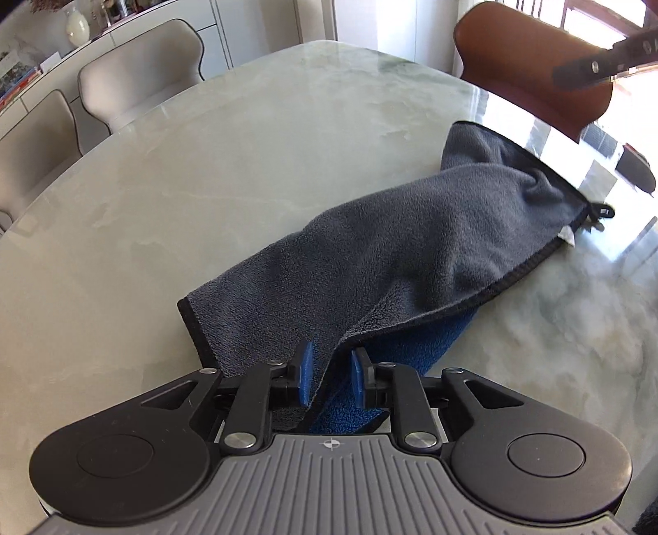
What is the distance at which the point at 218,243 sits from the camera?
0.816 feet

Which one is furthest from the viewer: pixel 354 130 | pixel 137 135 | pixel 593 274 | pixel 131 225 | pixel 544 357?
pixel 137 135

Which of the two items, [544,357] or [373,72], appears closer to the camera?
[544,357]

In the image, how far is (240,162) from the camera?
1.004 ft

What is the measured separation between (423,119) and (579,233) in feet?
0.732

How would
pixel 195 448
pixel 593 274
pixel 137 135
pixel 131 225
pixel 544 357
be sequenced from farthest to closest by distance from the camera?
pixel 137 135
pixel 131 225
pixel 593 274
pixel 544 357
pixel 195 448

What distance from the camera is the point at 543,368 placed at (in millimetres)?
168

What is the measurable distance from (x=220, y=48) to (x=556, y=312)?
1417 mm

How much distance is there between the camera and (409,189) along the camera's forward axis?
20.8 cm

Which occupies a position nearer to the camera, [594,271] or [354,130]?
[594,271]

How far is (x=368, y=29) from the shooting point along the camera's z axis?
1063 mm

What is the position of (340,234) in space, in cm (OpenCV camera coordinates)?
(0.7, -2.9, 20.7)

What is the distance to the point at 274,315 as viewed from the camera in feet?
0.617

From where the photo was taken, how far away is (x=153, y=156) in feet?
1.130

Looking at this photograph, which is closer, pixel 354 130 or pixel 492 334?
pixel 492 334

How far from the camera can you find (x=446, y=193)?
0.204 meters

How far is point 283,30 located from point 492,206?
143.0 centimetres

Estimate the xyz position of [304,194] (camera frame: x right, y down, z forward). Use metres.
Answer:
(-0.023, -0.074, 0.269)

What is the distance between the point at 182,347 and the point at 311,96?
0.361m

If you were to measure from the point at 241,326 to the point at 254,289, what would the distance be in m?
0.028

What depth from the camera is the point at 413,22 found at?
1296 millimetres

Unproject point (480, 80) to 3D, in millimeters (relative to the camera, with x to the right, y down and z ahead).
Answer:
(433, -564, 670)

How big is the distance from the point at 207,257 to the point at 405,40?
1.863 metres
